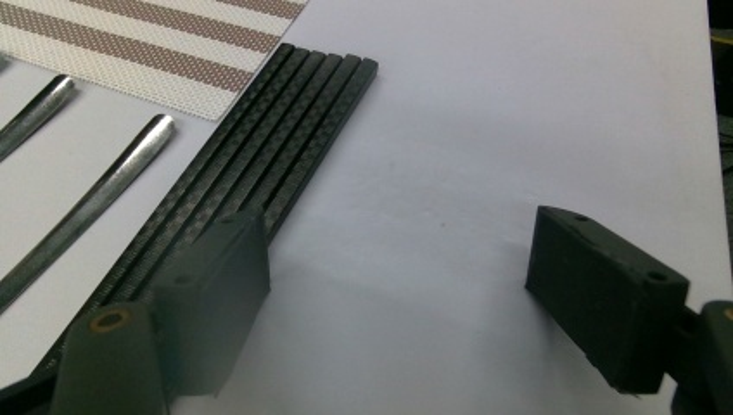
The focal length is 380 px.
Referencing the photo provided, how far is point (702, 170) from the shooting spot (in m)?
0.125

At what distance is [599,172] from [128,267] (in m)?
0.147

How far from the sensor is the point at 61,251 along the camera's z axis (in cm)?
10.9

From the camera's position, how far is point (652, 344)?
63 mm

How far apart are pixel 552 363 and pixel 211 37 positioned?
0.167 metres

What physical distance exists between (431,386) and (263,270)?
0.052 metres

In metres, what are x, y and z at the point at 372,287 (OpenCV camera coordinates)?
(0.002, 0.022, 0.105)

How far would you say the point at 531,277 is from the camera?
10.3cm

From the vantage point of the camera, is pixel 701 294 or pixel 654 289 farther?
pixel 701 294

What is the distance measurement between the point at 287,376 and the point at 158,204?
0.064 metres

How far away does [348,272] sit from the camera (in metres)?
0.107

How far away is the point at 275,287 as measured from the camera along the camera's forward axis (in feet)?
0.342

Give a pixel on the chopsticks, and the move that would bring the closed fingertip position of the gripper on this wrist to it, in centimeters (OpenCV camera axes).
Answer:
(260, 163), offset (-4.2, -2.2, 0.6)

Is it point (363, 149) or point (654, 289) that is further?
point (363, 149)

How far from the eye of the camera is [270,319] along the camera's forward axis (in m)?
0.100

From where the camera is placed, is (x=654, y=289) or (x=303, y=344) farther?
(x=303, y=344)

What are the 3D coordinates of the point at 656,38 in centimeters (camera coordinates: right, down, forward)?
(12.3, -7.1, 15.8)

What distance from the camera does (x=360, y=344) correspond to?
3.84 inches
